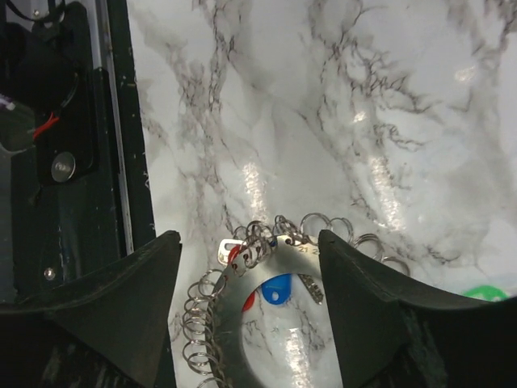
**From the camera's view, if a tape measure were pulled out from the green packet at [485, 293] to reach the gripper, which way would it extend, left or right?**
left

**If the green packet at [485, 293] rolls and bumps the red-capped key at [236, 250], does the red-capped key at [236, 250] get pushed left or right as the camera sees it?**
left

